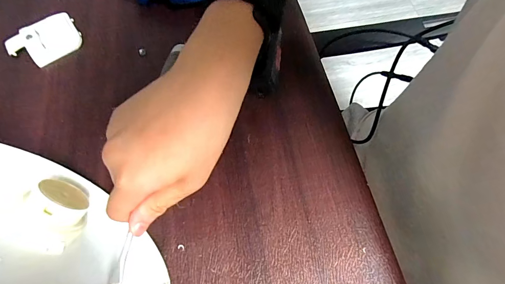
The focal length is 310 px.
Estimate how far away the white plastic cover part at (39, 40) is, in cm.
38.8
